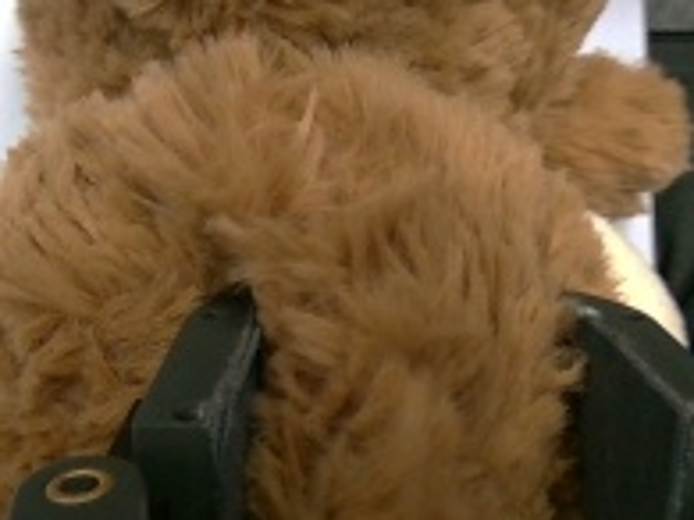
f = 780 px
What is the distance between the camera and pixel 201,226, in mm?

96 millimeters

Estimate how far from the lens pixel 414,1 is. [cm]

15.5 centimeters

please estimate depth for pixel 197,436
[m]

0.069 meters

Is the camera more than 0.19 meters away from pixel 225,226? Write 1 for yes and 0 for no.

0

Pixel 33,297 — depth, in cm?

9.5 centimeters

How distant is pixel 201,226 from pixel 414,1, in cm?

8.1 centimeters

